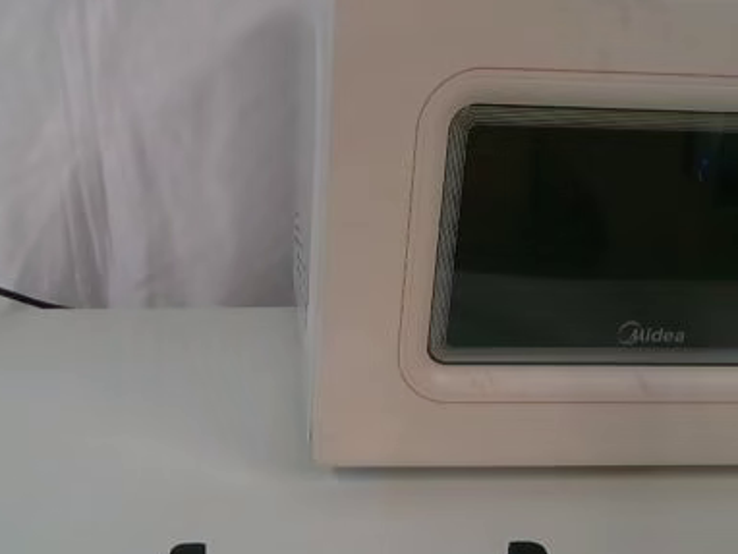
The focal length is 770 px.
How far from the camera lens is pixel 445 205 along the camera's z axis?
1.144 ft

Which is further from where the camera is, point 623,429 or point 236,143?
point 236,143

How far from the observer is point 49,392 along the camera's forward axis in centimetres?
47.2

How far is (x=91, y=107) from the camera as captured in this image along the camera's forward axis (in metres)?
0.621

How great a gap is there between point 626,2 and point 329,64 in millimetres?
124

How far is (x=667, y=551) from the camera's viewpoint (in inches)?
14.29

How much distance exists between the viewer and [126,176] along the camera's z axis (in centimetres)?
64.5

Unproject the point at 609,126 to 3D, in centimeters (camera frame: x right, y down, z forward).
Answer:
(10.5, -6.6, 34.7)

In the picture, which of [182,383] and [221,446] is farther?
[182,383]

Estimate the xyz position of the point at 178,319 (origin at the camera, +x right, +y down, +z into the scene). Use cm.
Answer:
(-15.2, 3.4, 60.0)

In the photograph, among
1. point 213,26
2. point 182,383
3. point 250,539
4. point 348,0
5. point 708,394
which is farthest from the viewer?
point 213,26

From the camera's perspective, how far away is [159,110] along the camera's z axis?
631 millimetres

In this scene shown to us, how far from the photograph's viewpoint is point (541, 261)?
369 mm

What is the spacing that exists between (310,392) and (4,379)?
231mm

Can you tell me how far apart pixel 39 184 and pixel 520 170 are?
1.476 feet

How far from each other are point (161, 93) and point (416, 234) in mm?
364

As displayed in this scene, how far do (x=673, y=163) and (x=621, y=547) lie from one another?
0.591 ft

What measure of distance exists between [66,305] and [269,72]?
0.901 feet

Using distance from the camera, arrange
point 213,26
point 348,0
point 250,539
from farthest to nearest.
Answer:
point 213,26 → point 250,539 → point 348,0

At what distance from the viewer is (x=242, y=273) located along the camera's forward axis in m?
0.690

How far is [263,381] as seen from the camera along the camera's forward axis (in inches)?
19.87

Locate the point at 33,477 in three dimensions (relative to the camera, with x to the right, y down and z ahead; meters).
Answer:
(-0.176, 0.105, 0.385)

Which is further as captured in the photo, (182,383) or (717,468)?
(182,383)
